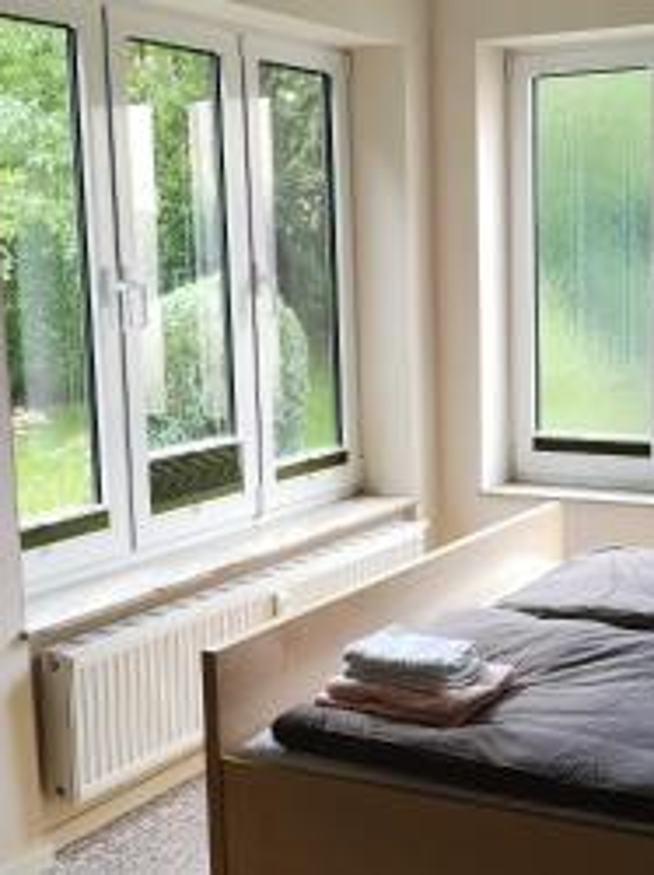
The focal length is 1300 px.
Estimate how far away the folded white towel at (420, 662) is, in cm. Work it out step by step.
Edge pixels: (344, 650), (483, 668)
Real span ≈ 26.7 cm
Apparent span = √((483 − 344)² + (668 − 650)²) = 140 px
Depth = focal length × real span ÷ apparent span = 1300 × 26.7 ÷ 140 = 247.9 cm
